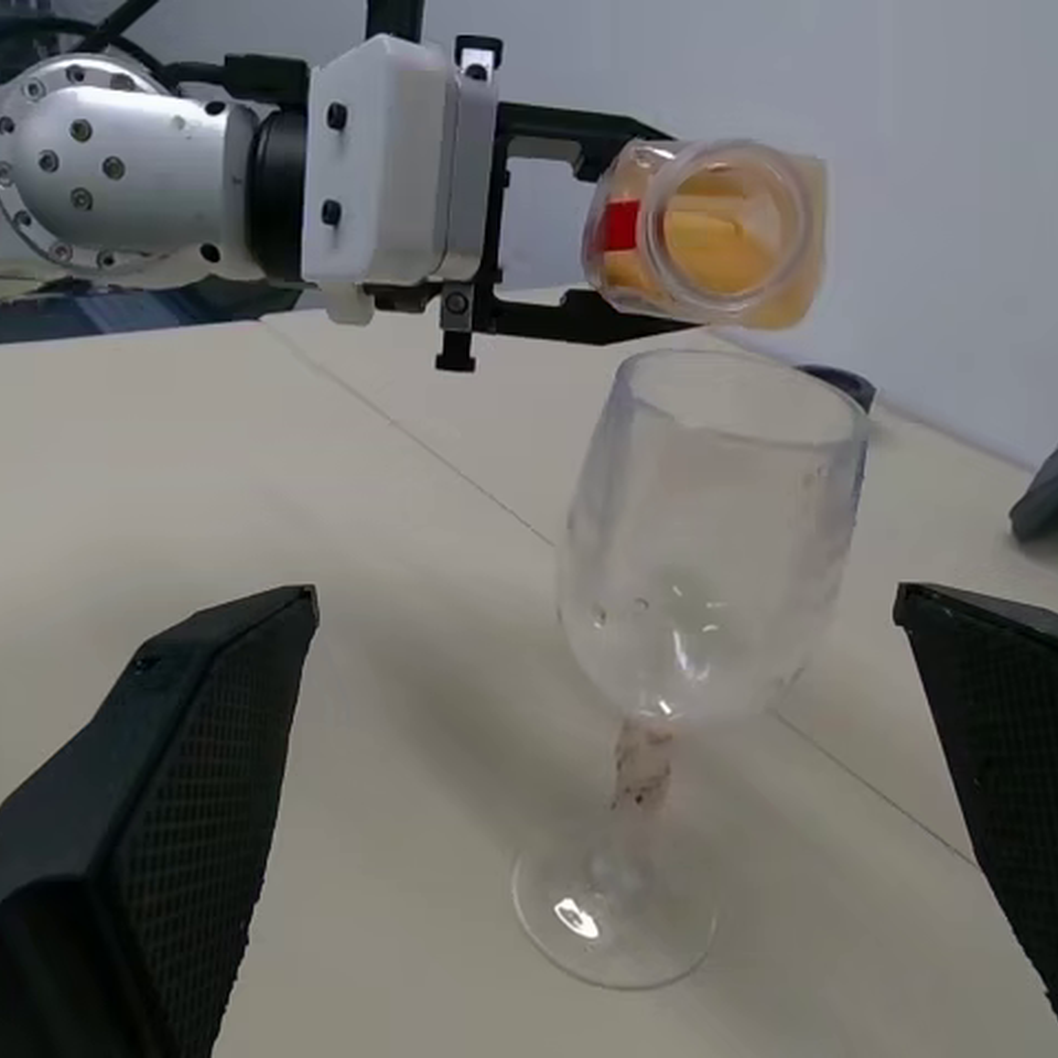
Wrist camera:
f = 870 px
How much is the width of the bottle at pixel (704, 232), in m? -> roughly 0.039 m
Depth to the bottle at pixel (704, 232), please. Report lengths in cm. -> Approximately 19.7 cm.
